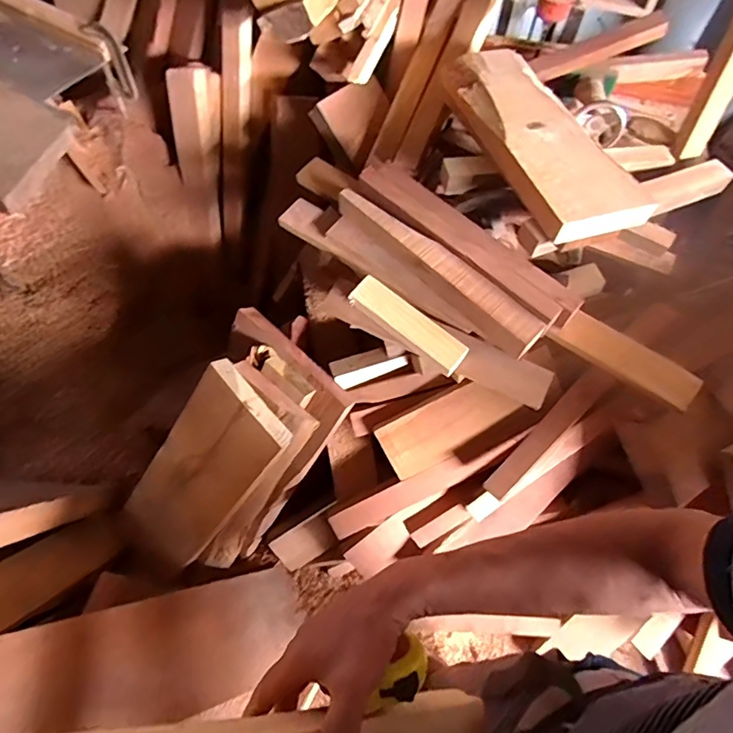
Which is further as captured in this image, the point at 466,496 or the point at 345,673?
the point at 466,496

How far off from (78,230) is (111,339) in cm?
29.8

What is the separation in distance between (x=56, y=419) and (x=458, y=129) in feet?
3.959

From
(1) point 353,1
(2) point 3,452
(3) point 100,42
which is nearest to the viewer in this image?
(1) point 353,1

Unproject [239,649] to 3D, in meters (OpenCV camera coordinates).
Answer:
(-0.254, 0.567, 1.020)

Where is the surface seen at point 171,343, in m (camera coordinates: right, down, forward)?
(-0.539, -0.064, 1.407)

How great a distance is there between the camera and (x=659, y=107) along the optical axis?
44.13 inches

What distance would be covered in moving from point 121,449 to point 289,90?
0.993 metres

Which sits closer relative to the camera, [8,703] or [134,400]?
[8,703]

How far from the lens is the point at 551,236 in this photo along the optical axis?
801mm

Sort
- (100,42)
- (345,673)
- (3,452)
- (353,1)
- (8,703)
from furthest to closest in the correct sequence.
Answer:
(3,452) > (100,42) > (353,1) > (8,703) > (345,673)

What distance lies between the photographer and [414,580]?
0.404 m

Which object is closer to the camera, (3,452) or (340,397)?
(340,397)

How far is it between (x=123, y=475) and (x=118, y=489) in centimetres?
4.1

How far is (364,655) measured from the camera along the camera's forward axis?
373 mm

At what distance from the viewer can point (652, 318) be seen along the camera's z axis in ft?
4.342

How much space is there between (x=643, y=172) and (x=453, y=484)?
678mm

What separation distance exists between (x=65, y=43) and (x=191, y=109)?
0.281 meters

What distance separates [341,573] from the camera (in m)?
1.263

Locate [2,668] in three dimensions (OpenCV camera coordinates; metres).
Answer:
(-0.570, 0.474, 0.800)

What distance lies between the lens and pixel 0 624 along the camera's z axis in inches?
38.06

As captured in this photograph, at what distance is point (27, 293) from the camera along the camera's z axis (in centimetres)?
137.6

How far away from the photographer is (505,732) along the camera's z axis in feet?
1.712
